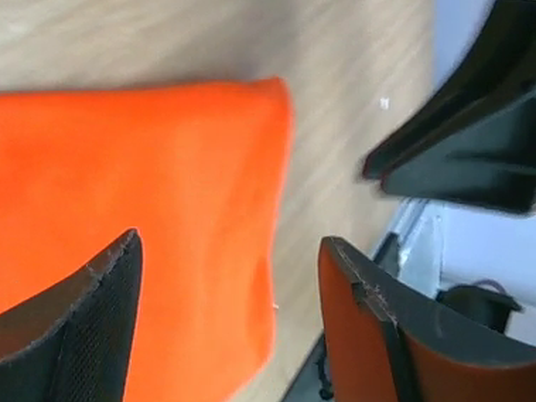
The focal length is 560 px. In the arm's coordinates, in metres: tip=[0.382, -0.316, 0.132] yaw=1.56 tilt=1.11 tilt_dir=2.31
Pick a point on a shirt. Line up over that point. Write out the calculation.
Shirt: at (89, 198)
Going straight down, the gripper lands at: (18, 190)
Offset right in the image ~ 0.029 m
Offset up in the image ~ -0.010 m
Image right, in the arm's axes = (cos(yaw), sin(yaw)) = (cos(1.56), sin(1.56)) = (0.011, 1.000)
Image up, in the arm's axes = (-sin(yaw), cos(yaw)) = (-1.000, 0.011)
Move = offset right * image right + offset up * image up = 0.029 * (0.011, 1.000) + (-0.010) * (-1.000, 0.011) = (0.010, 0.029) m
Target = tip + move = (0.382, -0.316) + (0.010, 0.029) = (0.392, -0.287) m
Length of the move = sqrt(0.010**2 + 0.029**2) = 0.031 m
Lined up before moving (within 0.02 m)? 0.031 >= 0.02, so no
